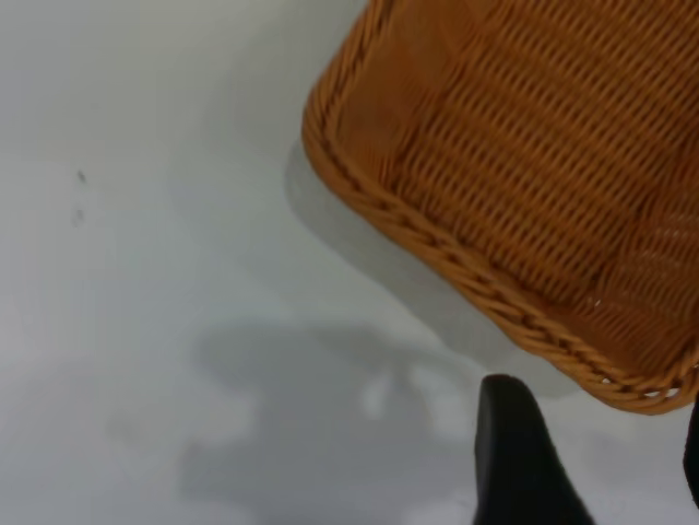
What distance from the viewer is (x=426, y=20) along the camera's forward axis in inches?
12.66

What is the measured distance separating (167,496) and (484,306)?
18.9 centimetres

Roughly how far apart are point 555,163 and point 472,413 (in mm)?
141

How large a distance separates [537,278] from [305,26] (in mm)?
190

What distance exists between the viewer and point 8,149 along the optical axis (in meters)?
0.360

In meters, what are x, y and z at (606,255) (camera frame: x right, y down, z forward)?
(0.133, -0.008, 0.358)

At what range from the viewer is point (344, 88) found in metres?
0.280

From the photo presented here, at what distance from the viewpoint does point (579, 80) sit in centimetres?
36.8

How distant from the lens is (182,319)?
13.75 inches

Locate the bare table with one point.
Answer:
(164, 329)

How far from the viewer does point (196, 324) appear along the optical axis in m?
0.349

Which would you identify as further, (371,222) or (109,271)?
(109,271)

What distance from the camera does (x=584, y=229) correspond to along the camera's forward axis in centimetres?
35.9

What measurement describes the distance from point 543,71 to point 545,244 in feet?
0.312

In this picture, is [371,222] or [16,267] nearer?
[371,222]

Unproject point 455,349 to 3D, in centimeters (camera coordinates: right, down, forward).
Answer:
(5.2, 4.2, 35.3)

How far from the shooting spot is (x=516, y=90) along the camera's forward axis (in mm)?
365

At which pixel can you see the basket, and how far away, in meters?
(523, 175), 0.361 meters

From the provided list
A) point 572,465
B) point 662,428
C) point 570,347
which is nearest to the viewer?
point 662,428
